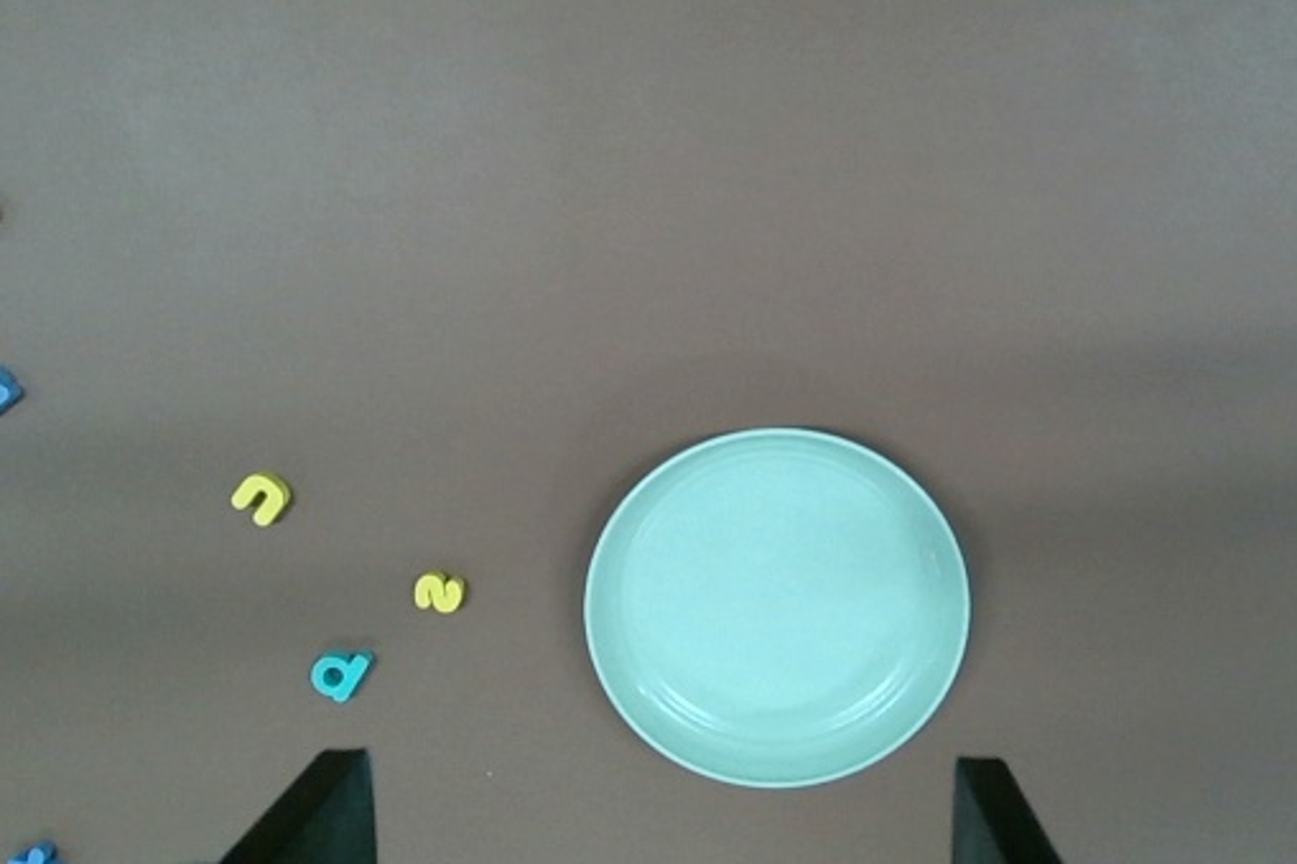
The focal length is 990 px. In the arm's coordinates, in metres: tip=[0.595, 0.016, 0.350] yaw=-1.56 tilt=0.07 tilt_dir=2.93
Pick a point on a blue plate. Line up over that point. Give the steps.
Blue plate: at (778, 587)
Spot straight below the gripper: (720, 409)
Error right in the image ≈ 0.029 m
Error up in the image ≈ -0.097 m
Image right, in the arm's axes = (cos(yaw), sin(yaw)) = (cos(-1.56), sin(-1.56)) = (0.011, -1.000)
Image up, in the arm's axes = (-sin(yaw), cos(yaw)) = (1.000, 0.011)
Move = error right · image right + error up · image up = 0.029 · (0.011, -1.000) + (-0.097) · (1.000, 0.011) = (-0.097, -0.030) m
Goal = tip + move = (0.595, 0.016) + (-0.097, -0.030) = (0.498, -0.014) m
Length of the move = √((-0.097)² + (-0.030)²) = 0.102 m
Lined up before the move (within 0.02 m)? 0.102 ≥ 0.02, so no
